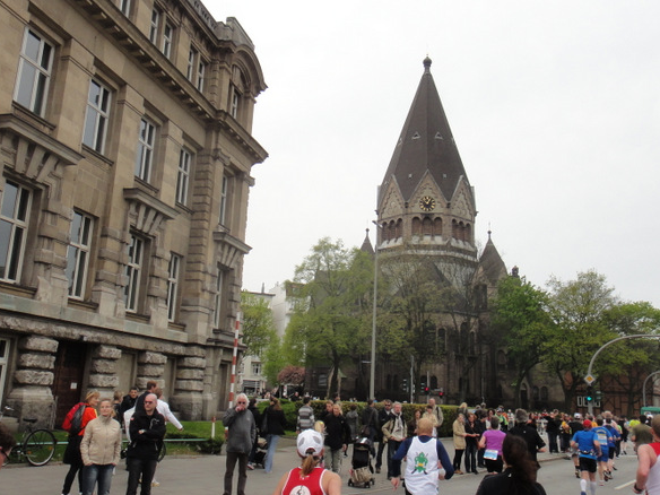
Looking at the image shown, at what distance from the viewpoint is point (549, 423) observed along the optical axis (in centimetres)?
2853

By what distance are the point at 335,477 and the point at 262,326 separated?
231ft

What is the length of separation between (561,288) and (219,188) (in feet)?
168

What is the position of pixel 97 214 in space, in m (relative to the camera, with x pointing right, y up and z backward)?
(-7.27, 1.04, -19.09)

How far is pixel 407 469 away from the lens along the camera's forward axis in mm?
7783

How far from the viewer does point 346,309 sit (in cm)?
5604

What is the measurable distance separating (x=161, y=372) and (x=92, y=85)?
1005cm

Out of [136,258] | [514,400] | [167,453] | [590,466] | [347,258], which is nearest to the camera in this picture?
[590,466]

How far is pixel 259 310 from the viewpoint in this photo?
2900 inches

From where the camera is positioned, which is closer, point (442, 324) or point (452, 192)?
point (442, 324)

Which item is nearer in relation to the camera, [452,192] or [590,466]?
[590,466]

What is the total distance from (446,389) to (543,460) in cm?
4325

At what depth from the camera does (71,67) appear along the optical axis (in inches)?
702

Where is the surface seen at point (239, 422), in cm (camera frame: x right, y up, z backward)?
(-164, -315, -1108)

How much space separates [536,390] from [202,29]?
65.7 m

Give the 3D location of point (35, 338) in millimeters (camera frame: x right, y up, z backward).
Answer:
(-7666, -2370, -15814)

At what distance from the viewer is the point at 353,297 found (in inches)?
2215

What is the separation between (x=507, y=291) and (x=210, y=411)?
53691 mm

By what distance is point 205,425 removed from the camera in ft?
72.0

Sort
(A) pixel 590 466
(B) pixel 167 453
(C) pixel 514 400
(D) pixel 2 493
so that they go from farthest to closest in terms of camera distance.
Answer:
(C) pixel 514 400 → (B) pixel 167 453 → (A) pixel 590 466 → (D) pixel 2 493

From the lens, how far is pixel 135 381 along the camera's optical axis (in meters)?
20.8

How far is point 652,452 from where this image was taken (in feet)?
21.0

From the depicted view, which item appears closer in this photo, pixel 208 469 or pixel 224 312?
pixel 208 469
